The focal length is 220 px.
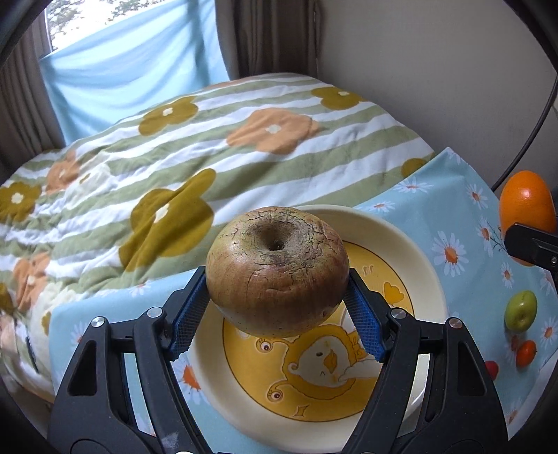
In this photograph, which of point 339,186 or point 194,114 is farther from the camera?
point 194,114

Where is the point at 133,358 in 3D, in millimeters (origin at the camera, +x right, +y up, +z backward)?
(-135, -136, -131)

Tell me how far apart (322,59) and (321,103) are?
569 millimetres

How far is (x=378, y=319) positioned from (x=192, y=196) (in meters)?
0.454

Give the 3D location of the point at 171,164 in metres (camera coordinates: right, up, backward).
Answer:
(-0.310, 0.143, -0.564)

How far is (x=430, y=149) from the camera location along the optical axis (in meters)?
0.534

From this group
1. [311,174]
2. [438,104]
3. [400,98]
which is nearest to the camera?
[311,174]

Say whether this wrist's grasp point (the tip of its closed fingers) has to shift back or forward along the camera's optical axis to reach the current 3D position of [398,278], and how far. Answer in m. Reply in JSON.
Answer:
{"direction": "forward", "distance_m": 0.038}

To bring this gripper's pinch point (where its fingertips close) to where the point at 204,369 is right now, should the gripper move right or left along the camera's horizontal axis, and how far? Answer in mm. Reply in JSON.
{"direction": "left", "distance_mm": 49}

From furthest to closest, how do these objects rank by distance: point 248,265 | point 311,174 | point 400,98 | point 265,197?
point 400,98
point 311,174
point 265,197
point 248,265

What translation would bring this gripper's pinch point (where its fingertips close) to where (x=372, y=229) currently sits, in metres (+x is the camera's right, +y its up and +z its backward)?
(0.086, 0.020, -0.049)

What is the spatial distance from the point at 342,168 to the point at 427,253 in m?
0.377

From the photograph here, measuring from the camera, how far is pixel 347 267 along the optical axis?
3.75 inches

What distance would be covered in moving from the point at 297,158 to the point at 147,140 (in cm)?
54.6

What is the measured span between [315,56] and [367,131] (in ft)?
2.694

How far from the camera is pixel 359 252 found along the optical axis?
0.616ft

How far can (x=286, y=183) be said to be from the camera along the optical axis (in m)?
0.509

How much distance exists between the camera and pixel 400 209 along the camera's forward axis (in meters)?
0.228

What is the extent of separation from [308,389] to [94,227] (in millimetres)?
630

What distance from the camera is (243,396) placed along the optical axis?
11.1cm

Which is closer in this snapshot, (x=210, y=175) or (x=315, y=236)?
(x=315, y=236)

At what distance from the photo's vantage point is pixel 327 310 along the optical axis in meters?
0.086

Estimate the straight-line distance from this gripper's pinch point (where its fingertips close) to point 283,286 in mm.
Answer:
52

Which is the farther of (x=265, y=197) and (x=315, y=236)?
(x=265, y=197)

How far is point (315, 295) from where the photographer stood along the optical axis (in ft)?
0.264

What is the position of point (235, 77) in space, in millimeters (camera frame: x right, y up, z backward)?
(-251, 813, -1090)

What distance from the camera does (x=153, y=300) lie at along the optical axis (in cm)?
16.9
